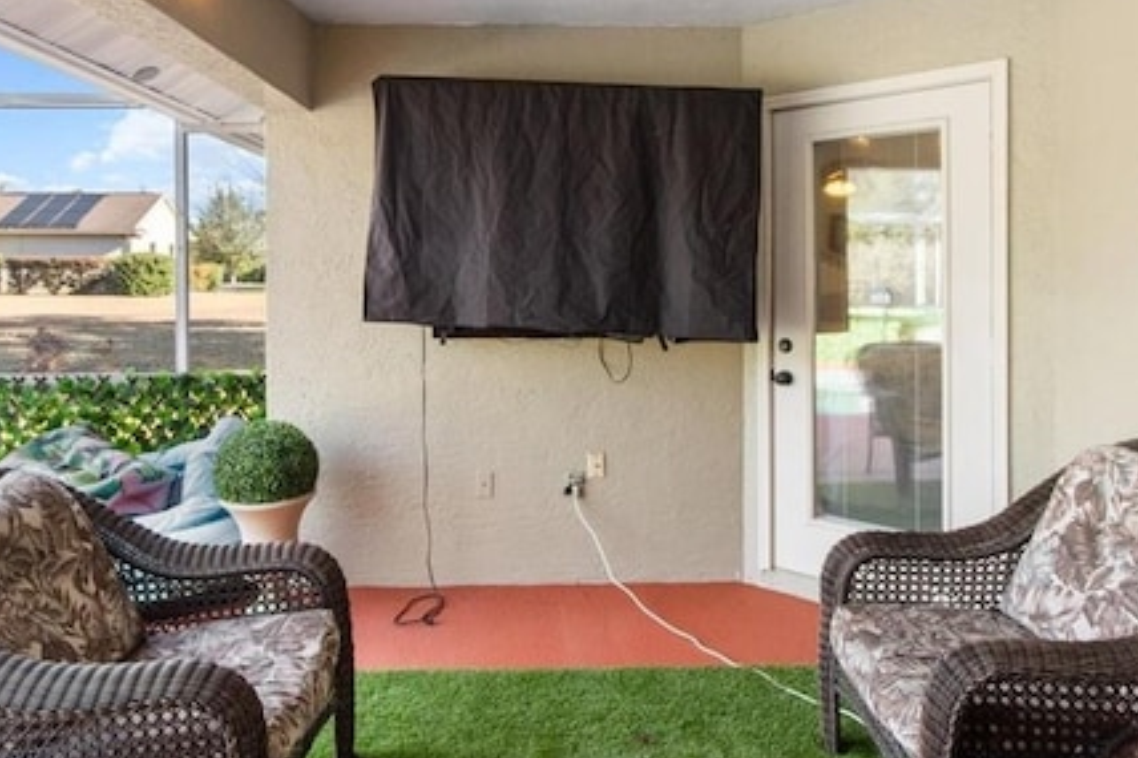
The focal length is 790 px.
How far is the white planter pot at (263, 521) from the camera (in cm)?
303.7
